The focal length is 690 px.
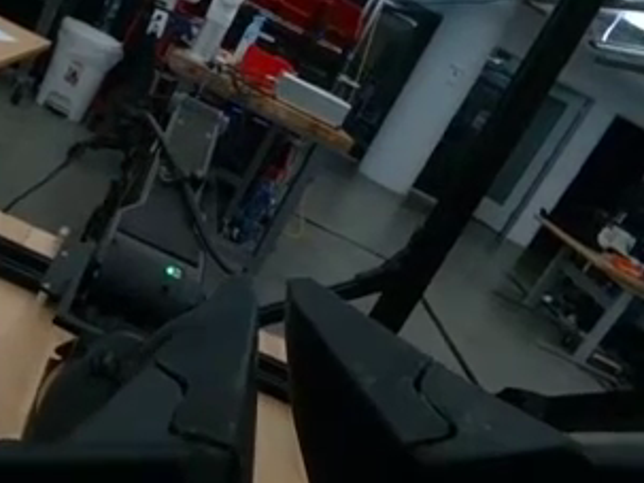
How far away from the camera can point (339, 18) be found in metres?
4.147

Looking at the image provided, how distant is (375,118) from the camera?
583.3 centimetres

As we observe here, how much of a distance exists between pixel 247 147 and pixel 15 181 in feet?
3.825

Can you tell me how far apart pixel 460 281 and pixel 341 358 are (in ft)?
17.625

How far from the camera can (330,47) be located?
3.920 metres

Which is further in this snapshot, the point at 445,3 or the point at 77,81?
the point at 445,3

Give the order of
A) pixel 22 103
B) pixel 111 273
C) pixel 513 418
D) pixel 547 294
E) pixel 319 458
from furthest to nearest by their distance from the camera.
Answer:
pixel 547 294 > pixel 22 103 > pixel 111 273 > pixel 319 458 > pixel 513 418

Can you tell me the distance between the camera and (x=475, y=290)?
5381 millimetres

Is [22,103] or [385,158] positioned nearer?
[22,103]

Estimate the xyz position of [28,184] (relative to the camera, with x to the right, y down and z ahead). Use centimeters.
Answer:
(-143.7, -27.8, 319.2)

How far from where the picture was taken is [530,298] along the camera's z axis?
18.261 feet

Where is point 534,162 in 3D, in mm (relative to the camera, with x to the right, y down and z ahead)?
(1697, -653, 5920)

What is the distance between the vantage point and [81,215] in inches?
126.98

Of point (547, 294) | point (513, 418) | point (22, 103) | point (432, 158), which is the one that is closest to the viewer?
point (513, 418)

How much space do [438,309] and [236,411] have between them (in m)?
4.538

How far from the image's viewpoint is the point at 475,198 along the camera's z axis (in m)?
0.869

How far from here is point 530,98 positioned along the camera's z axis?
2.729 ft

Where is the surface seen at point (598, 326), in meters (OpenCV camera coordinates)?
(1.808, 0.556, 4.978)

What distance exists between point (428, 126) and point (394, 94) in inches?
15.22

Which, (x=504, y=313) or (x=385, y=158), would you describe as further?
(x=385, y=158)

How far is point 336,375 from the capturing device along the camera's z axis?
0.266 feet

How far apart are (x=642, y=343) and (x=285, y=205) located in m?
3.414

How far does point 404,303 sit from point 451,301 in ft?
13.261
